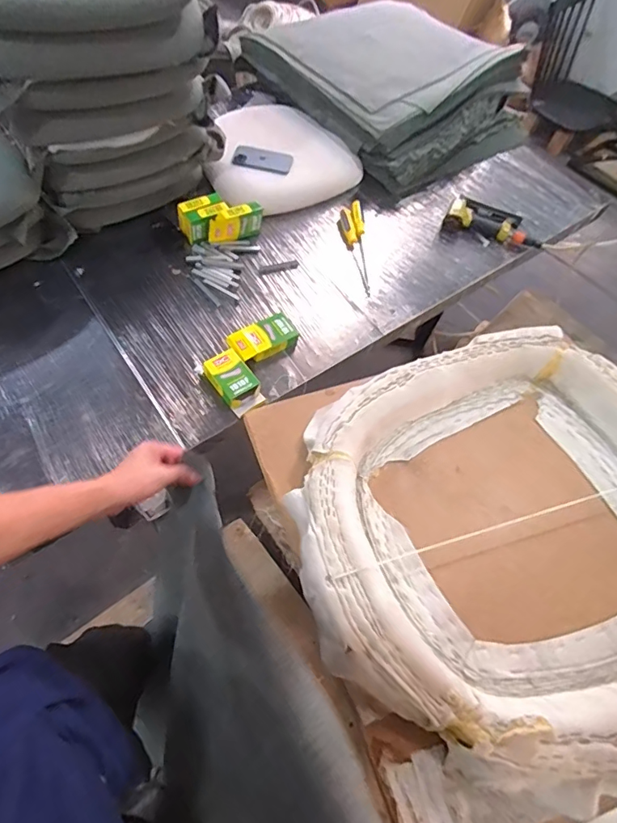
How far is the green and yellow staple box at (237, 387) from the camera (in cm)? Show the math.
Endpoints: (214, 356), (254, 407)
Actual span ≈ 13.8 cm
Span in the image = √((254 - 214)² + (407 - 356)²) = 65 px
Focal length ≈ 500 px
Distance from the camera = focal length · actual span / span in the image = 500 · 13.8 / 65 = 106.2 cm
